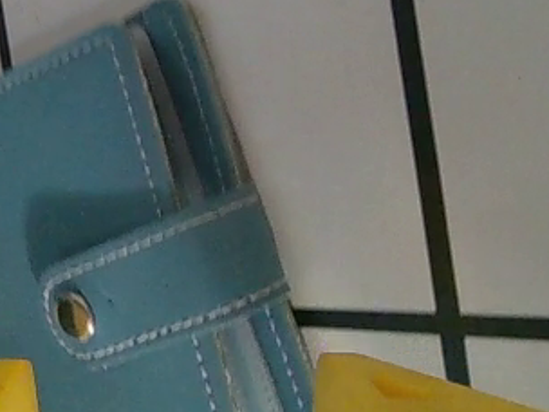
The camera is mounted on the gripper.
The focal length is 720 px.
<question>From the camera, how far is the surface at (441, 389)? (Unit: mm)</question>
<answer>84 mm</answer>
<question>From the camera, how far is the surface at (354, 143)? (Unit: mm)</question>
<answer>130 mm</answer>
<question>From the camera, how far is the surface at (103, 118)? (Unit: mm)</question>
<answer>133 mm</answer>
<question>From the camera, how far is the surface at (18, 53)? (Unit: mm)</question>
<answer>165 mm</answer>
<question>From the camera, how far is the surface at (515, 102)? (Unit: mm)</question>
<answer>116 mm</answer>
